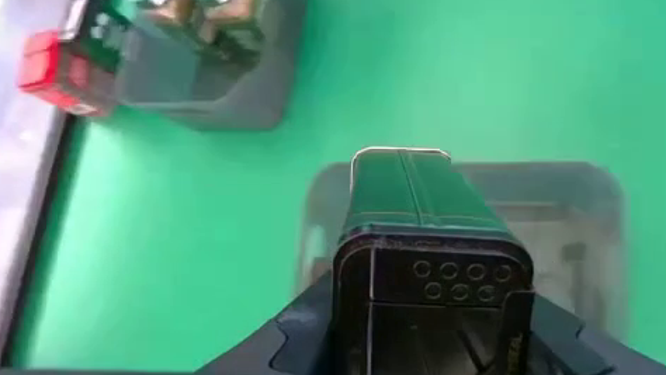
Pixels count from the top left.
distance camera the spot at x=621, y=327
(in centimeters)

29.1 centimeters.

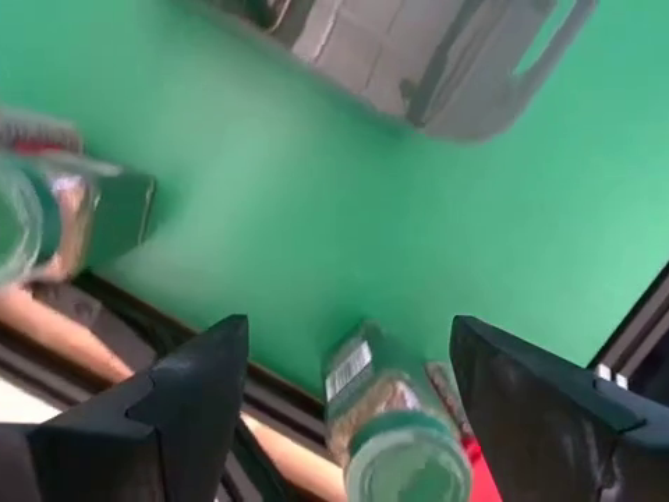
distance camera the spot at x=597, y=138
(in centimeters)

25.0 centimeters.

